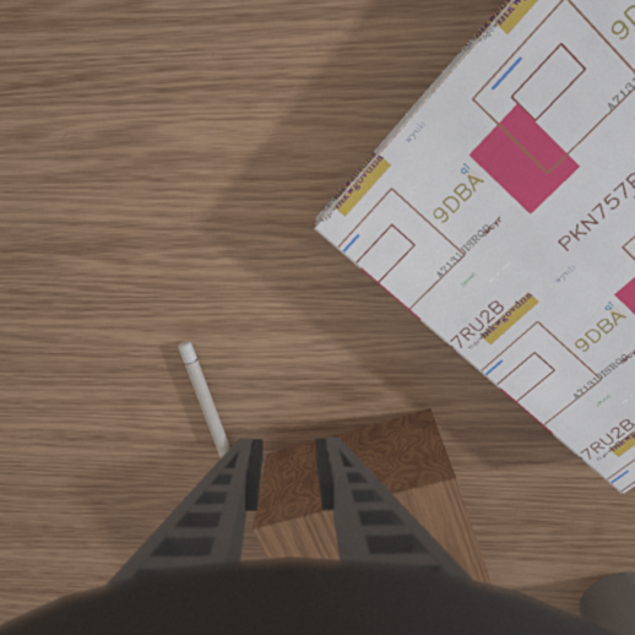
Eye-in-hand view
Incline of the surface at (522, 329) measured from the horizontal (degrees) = 0
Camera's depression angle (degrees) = 69
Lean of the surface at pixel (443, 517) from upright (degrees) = 90
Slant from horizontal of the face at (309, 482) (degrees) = 90
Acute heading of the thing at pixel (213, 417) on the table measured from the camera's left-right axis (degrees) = 75
